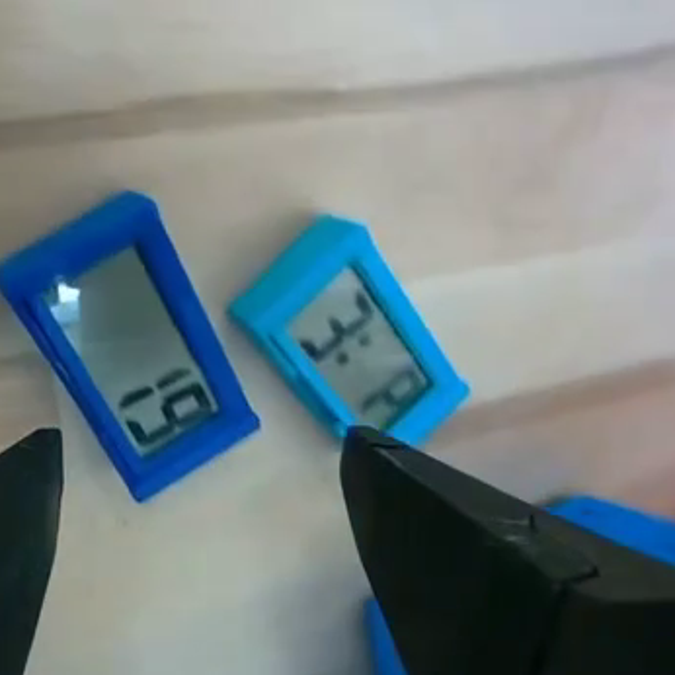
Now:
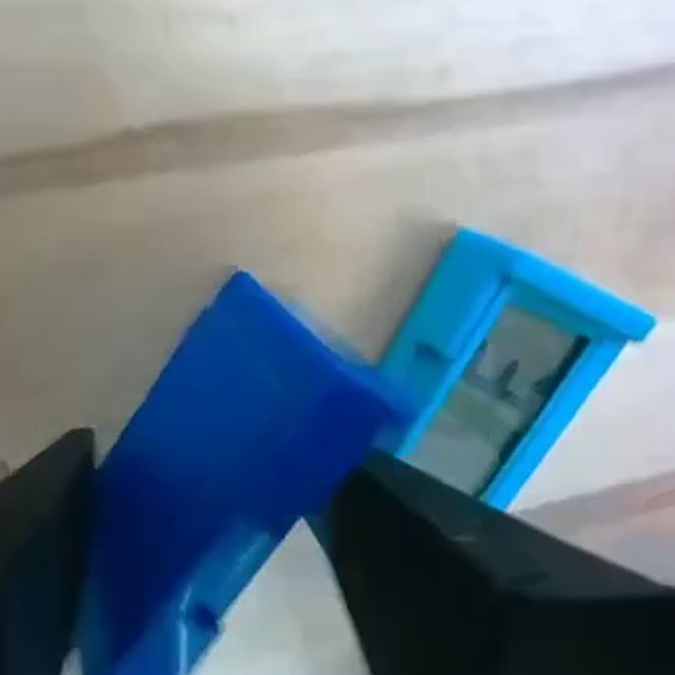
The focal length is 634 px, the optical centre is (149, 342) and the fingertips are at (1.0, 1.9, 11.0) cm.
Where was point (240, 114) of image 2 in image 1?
[212, 92]
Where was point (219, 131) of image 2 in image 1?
[199, 103]
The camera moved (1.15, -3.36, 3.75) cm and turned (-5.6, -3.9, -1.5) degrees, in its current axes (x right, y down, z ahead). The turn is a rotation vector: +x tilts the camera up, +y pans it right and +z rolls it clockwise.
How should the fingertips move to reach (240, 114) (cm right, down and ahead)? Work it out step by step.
Match in image 1: (212, 92)
Lens distortion: small
Corrected for the turn = (212, 92) rotated by (5.6, 3.9, 1.5) degrees = (268, 17)
Disparity in y = 17 - 114 = -97 px
Pixels from centre = 17 - 342 = -325 px
Depth = (focal length * move down - pixels from centre * move ahead) / disparity = (634 * (-3.36) - (-325) * 3.75) / (-97) = (-2130.24 - (-1218.75)) / (-97) = -911.49 / (-97) = 9.4 cm
Right of the camera = (x - centre x) * depth / focal length = (240 - 149) * 9.4 / 634 = 1.3 cm
Down from the camera = (y - centre y) * depth / focal length = (114 - 342) * 9.4 / 634 = -3.4 cm
Offset = (right, down, depth) - fingertips = (1.3, -3.4, 9.4) - (1.0, 1.9, 11.0) = (0.3, -5.3, -1.6) cm
Is that point where the fingertips would close? no
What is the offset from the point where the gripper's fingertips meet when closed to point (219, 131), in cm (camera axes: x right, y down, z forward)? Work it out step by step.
Match in image 1: (199, 103)
Lens distortion: small
Corrected for the turn = (199, 103) rotated by (5.6, 3.9, 1.5) degrees = (253, 29)
Disparity in y = 29 - 131 = -102 px
Pixels from centre = 29 - 342 = -313 px
Depth = (focal length * move down - pixels from centre * move ahead) / disparity = (634 * (-3.36) - (-313) * 3.75) / (-102) = (-2130.24 - (-1173.75)) / (-102) = -956.49 / (-102) = 9.4 cm
Right of the camera = (x - centre x) * depth / focal length = (219 - 149) * 9.4 / 634 = 1.0 cm
Down from the camera = (y - centre y) * depth / focal length = (131 - 342) * 9.4 / 634 = -3.1 cm
Offset = (right, down, depth) - fingertips = (1.0, -3.1, 9.4) - (1.0, 1.9, 11.0) = (0.0, -5.0, -1.6) cm
Is that point where the fingertips would close? no
